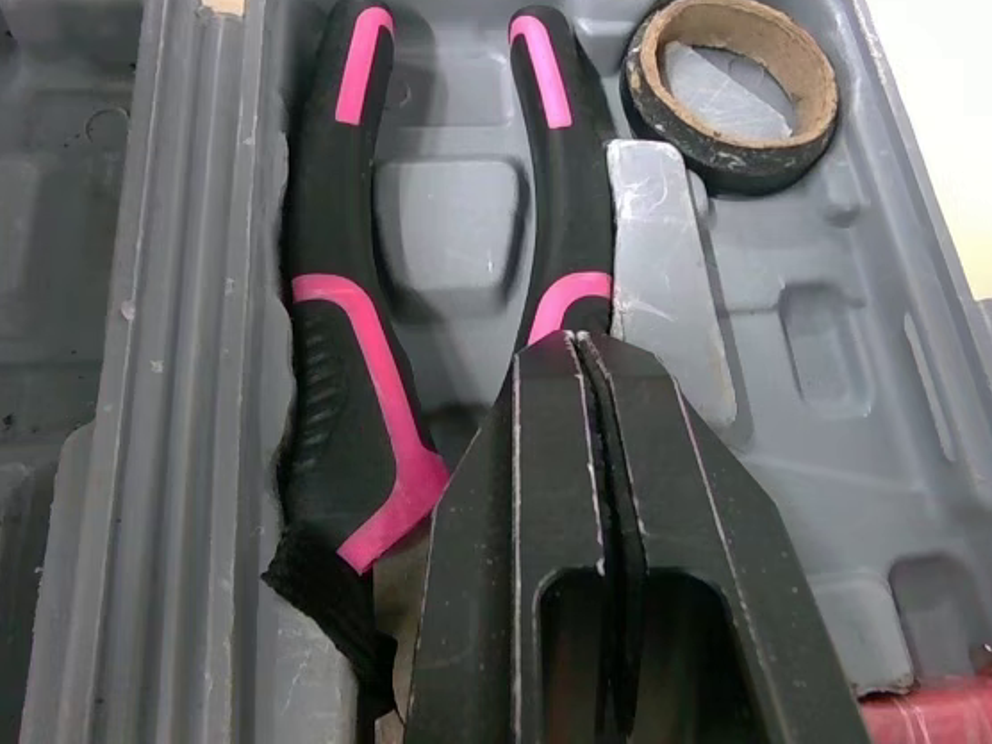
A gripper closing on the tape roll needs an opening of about 4.1cm.
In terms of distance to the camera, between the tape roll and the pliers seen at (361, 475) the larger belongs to the tape roll.
